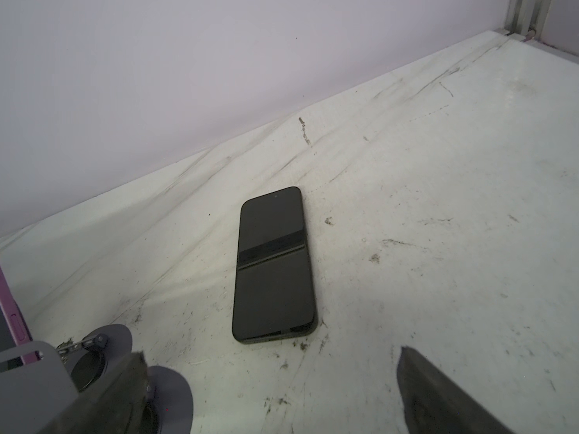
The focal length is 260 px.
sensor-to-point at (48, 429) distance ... 5.8cm
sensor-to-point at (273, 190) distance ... 31.6cm
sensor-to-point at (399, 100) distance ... 34.6cm
